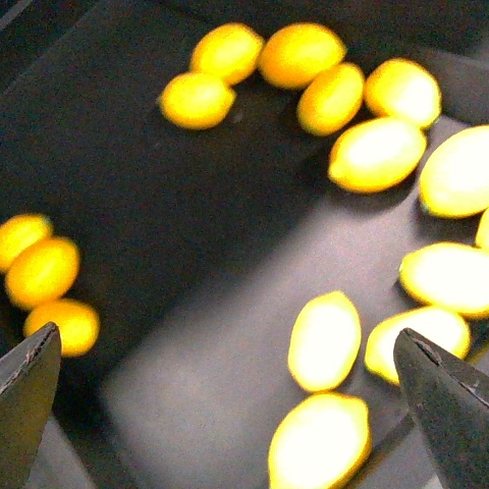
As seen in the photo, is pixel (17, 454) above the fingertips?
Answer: no
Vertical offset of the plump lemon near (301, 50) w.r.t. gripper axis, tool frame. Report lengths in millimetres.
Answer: up by 38 millimetres
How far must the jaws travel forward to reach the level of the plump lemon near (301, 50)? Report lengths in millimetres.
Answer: 413 millimetres
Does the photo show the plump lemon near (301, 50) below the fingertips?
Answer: no
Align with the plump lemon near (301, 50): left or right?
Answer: right
